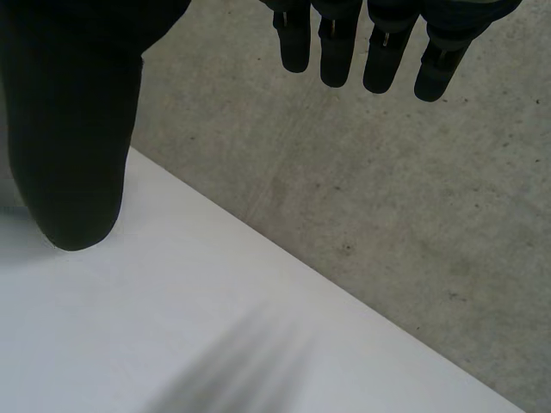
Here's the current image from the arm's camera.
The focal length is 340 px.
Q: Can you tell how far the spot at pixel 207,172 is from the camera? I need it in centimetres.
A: 76.8cm
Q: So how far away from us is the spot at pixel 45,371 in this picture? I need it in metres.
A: 0.259m
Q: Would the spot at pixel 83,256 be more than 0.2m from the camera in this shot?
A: yes
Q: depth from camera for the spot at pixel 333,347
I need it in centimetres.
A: 47.1cm
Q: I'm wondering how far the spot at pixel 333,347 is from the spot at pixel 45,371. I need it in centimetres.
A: 34.3cm
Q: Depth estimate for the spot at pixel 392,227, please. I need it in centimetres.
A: 62.7cm
